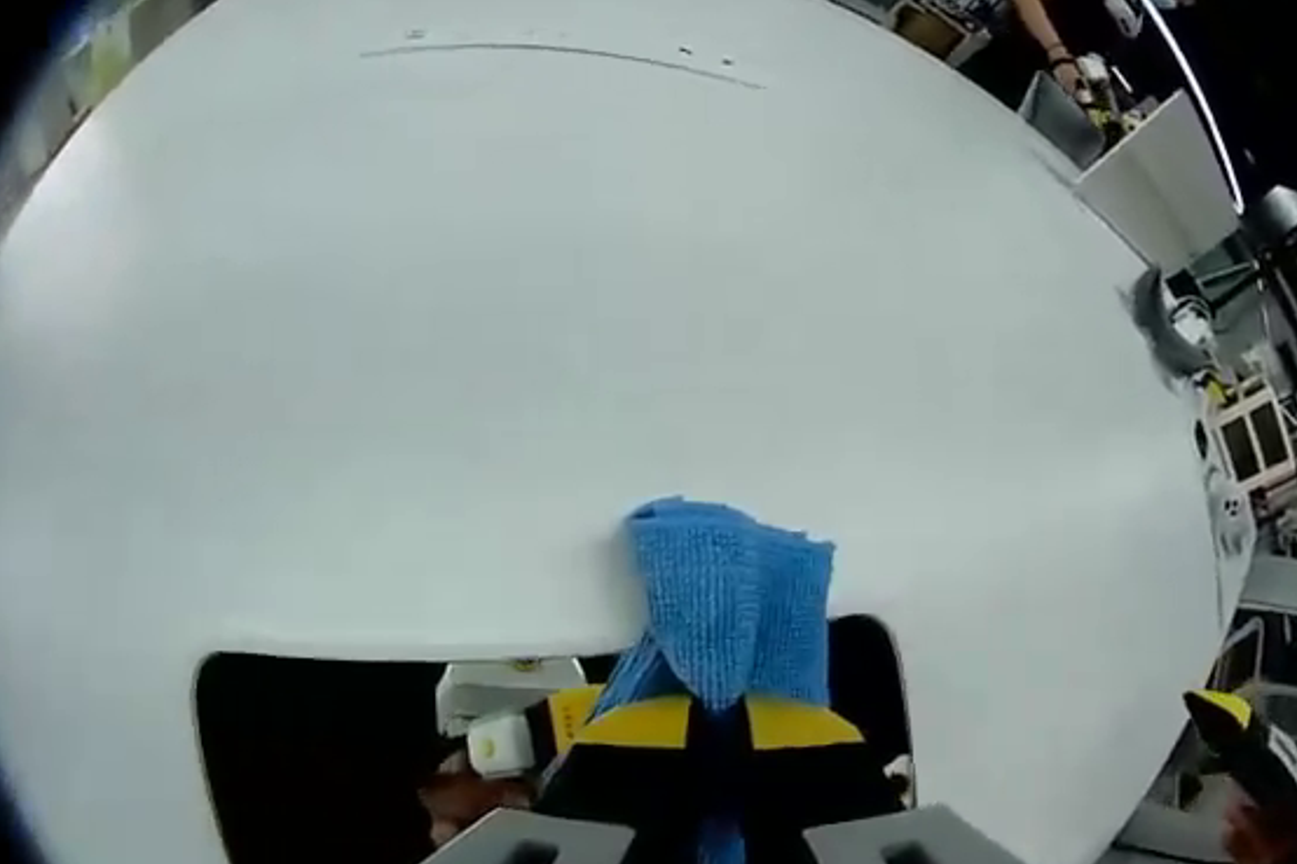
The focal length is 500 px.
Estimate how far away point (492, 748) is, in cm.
10.7
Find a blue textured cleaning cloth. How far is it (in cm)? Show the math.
Pixel: (738, 584)
Endpoints: (711, 709), (718, 506)
Span in pixels = √((718 − 711)² + (709 − 506)²) = 203 px
Actual span ≈ 5.3 cm
Depth = focal length × actual span ÷ span in pixels = 500 × 5.3 ÷ 203 = 13.1 cm
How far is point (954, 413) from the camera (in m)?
0.224
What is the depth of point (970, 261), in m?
0.292
